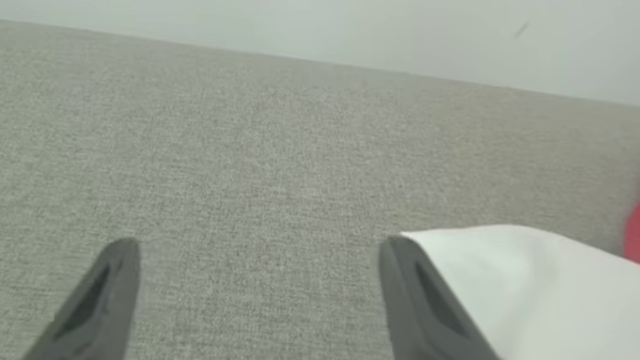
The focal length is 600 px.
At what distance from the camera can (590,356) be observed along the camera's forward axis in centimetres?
17.7

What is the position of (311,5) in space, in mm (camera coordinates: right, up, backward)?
(-9, 161, -575)

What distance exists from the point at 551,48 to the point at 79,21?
45.1cm

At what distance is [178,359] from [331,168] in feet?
0.43

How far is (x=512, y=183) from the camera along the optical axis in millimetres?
301

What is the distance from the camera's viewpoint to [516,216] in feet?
0.91

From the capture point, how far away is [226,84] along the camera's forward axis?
35.2cm

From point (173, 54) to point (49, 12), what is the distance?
24.8 centimetres

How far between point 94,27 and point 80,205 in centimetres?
38.9

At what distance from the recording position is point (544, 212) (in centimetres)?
28.4

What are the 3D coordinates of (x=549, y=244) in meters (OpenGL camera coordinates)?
(0.078, -0.023, -0.213)

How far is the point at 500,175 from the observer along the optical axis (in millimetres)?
306

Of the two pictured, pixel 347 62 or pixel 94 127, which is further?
pixel 347 62

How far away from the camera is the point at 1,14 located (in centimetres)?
55.4

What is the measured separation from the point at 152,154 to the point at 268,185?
0.06 metres

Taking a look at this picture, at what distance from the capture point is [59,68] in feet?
1.12

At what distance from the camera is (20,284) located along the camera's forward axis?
19.3 centimetres

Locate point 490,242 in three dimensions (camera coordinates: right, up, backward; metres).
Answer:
(0.059, -0.022, -0.216)

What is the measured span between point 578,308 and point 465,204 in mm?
92
